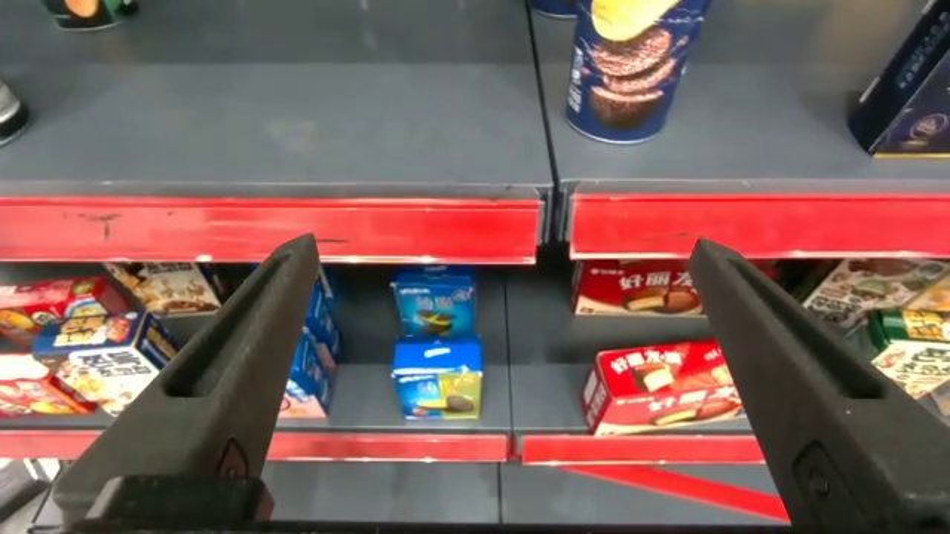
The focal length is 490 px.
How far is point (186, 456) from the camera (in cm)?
6.7
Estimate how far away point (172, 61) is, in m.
0.397
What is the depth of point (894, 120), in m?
0.289
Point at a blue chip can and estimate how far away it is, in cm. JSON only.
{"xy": [634, 34], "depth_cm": 26.5}
